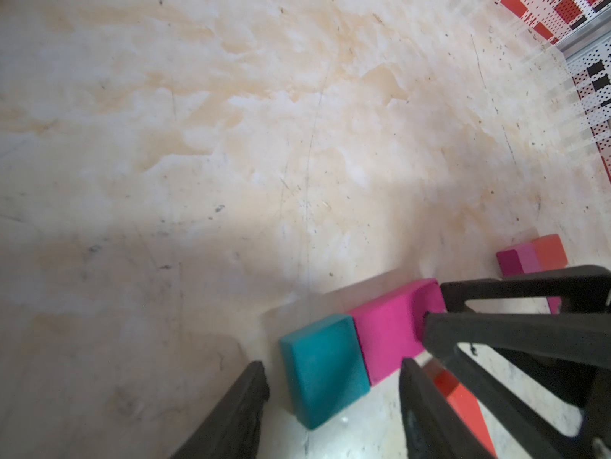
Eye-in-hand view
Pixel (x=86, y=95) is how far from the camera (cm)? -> The camera is 10.2 centimeters from pixel (x=86, y=95).
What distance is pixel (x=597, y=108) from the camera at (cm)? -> 46.3 centimeters from the camera.
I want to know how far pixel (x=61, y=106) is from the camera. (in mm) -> Roughly 98 millimeters.
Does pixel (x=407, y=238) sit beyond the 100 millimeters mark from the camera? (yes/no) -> yes
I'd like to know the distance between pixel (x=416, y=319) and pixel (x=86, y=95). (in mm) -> I get 161 millimeters.
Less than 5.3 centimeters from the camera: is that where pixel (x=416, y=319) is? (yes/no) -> no
